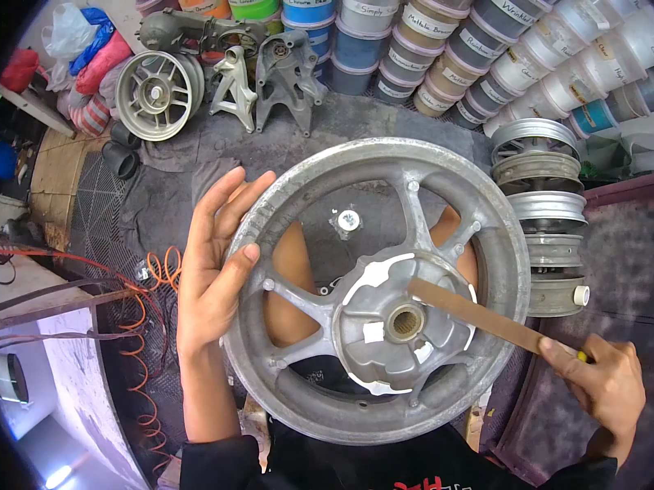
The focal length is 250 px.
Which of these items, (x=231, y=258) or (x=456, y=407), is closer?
(x=231, y=258)

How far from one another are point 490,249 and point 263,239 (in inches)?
10.62

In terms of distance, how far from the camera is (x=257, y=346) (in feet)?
0.810

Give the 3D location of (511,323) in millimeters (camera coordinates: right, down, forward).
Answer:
(159, 71, 169)

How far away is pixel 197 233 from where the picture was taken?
6.89 inches

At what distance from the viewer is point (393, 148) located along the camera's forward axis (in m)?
0.216

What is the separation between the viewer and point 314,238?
798 millimetres

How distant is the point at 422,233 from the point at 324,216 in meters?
0.572

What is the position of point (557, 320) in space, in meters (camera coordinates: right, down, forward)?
(0.867, 0.299, 0.619)

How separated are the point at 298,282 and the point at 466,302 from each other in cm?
23.1

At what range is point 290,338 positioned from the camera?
0.318m

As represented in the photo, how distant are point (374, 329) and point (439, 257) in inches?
3.60

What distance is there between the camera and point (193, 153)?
772 millimetres

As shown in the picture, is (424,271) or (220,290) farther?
(424,271)

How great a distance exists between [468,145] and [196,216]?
0.975 m

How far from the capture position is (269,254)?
0.837 ft

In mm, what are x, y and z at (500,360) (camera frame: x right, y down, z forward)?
(220, 154, 243)

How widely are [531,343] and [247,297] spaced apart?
0.274m

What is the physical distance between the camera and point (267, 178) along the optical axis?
206mm

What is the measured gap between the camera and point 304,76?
0.594 m
